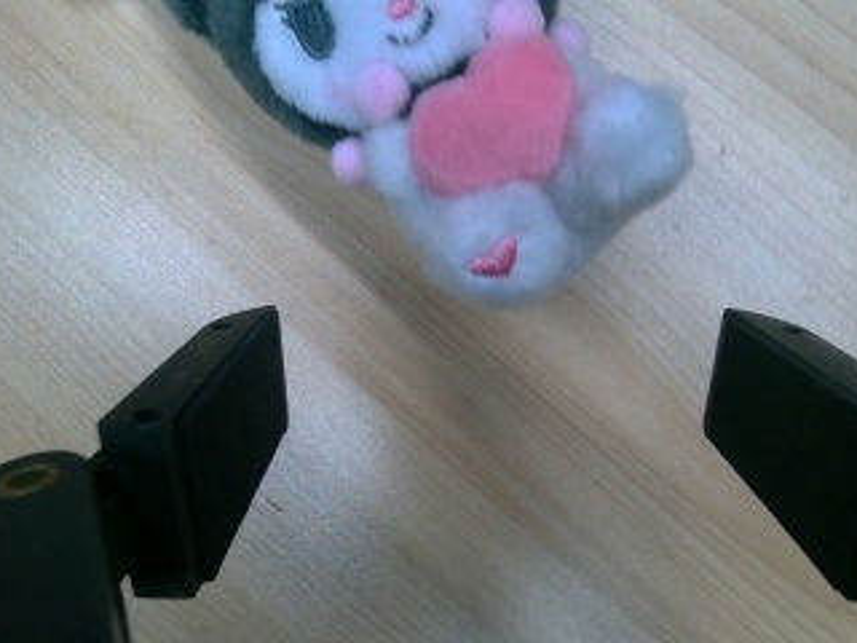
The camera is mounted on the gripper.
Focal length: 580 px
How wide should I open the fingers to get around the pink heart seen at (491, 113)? 3 centimeters.
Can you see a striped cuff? No.
